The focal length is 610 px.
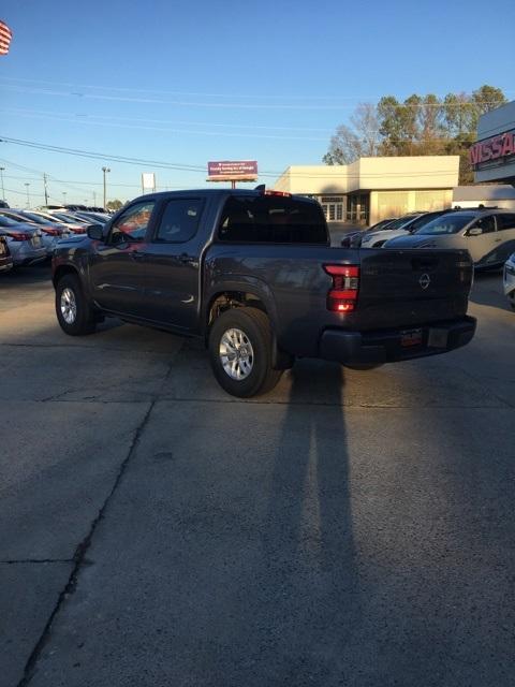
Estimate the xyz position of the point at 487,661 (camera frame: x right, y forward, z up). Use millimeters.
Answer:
(930, 2445, -1285)

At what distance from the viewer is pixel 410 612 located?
2.74 m

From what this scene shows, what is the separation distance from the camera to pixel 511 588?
2.92 meters

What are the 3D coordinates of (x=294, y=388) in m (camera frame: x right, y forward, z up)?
(0.38, 6.27, -0.46)

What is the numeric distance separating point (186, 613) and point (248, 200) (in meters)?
4.64

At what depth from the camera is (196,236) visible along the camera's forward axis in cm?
638

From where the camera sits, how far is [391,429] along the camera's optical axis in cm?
509

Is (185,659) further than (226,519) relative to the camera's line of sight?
No

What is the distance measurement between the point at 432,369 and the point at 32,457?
4664 millimetres

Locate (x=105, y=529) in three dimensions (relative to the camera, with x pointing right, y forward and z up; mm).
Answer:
(-862, 3438, -1057)

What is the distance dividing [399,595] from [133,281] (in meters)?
5.24

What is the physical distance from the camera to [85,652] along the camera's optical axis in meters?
2.48

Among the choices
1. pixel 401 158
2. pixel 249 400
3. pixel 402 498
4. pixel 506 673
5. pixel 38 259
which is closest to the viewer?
pixel 506 673

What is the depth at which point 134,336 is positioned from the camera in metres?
8.91

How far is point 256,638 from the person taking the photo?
8.43ft

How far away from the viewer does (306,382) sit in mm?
6473

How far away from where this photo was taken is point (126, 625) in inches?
104

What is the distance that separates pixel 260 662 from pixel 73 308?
6.92 m

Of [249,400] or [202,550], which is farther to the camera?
[249,400]

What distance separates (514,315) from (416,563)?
9064 mm

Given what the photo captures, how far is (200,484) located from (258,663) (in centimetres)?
168

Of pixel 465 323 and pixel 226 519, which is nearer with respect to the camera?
pixel 226 519

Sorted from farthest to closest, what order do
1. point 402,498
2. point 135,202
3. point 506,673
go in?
point 135,202, point 402,498, point 506,673
